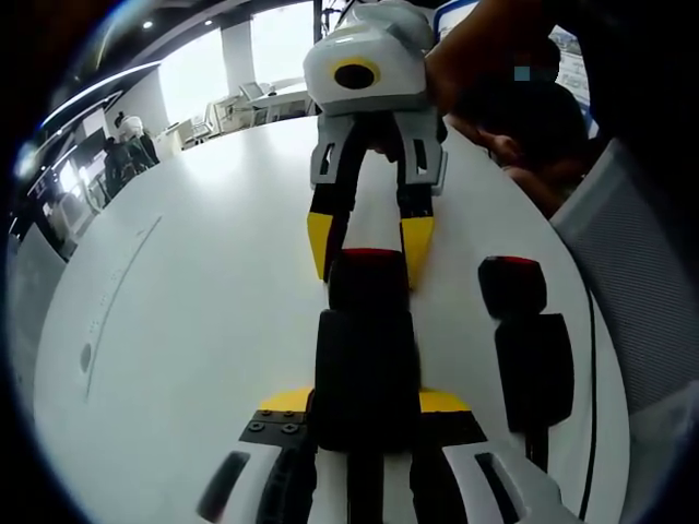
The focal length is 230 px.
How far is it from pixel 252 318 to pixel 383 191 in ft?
0.612

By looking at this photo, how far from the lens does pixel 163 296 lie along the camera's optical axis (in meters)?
0.157

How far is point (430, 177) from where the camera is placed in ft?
0.443

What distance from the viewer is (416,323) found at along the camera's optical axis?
14.7cm

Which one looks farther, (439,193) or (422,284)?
(422,284)

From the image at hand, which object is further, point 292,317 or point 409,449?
point 292,317

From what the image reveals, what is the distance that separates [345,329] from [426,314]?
0.193ft

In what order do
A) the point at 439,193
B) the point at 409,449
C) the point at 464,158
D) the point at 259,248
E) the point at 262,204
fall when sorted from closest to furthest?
1. the point at 409,449
2. the point at 439,193
3. the point at 259,248
4. the point at 262,204
5. the point at 464,158

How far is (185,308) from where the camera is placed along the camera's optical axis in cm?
15.1

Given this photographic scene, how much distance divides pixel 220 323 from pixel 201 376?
4.2 cm

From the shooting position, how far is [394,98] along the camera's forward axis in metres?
0.117

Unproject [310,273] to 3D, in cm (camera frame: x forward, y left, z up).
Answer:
(17.3, 3.9, 0.5)

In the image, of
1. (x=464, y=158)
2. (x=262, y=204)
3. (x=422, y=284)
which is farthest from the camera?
(x=464, y=158)

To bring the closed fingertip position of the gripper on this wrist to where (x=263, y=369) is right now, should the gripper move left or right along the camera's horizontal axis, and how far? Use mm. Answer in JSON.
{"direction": "left", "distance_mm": 64}

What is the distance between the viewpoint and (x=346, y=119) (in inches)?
5.72

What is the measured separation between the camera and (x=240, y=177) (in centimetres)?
28.4

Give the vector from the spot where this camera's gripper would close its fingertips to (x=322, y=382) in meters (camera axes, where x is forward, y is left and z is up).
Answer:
(-0.009, 0.023, 0.007)

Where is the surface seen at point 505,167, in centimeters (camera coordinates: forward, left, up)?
(53.2, -42.3, 33.4)

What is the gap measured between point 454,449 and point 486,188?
1.003 feet

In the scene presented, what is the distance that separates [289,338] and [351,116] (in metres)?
0.166

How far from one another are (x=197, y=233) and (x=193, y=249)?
0.093ft

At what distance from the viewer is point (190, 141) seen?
2862 mm

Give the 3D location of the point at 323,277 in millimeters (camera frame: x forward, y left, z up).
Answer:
(167, 28, 2)

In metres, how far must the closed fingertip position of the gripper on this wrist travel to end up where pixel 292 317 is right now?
0.070

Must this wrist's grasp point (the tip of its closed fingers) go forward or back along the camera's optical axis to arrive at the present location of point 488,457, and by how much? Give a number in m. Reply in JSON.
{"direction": "back", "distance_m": 0.068}

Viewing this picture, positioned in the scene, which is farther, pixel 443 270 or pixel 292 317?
pixel 443 270

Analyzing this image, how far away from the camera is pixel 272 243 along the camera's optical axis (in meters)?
0.193
